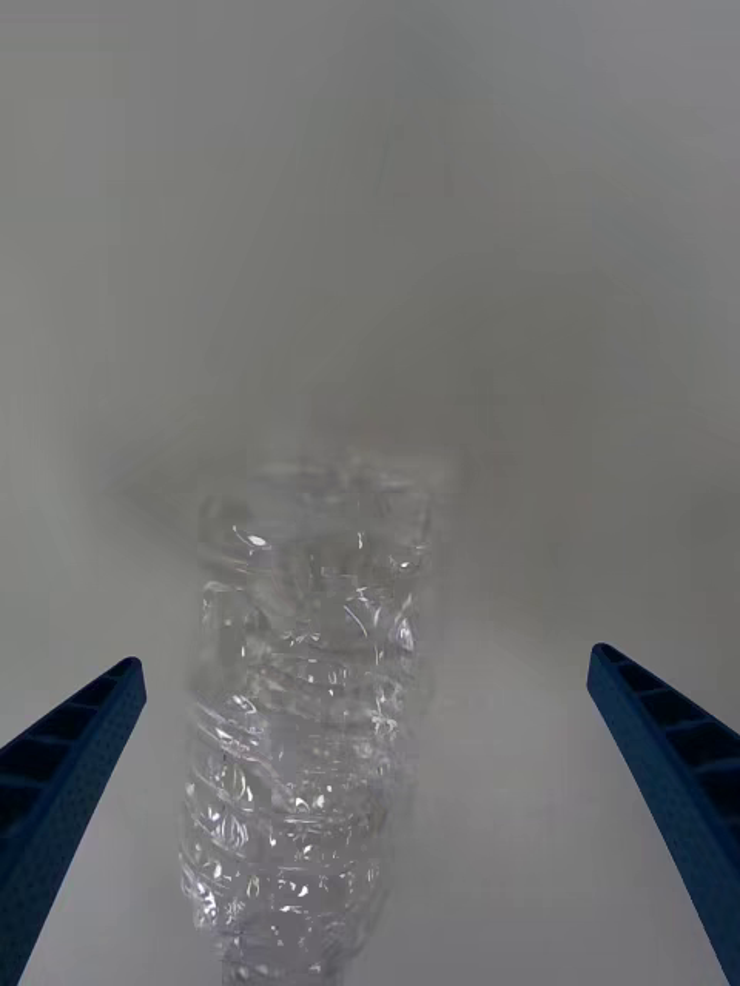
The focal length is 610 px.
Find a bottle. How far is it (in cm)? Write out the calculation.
Position in the image: (307, 689)
Endpoints: (190, 716), (411, 730)
Apparent span = √((411 − 190)² + (730 − 716)²) = 221 px
Real span ≈ 7.2 cm
Distance = focal length × real span ÷ apparent span = 610 × 7.2 ÷ 221 = 19.9 cm
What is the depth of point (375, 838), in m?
0.192
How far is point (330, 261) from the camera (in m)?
0.171
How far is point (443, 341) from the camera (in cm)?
16.9
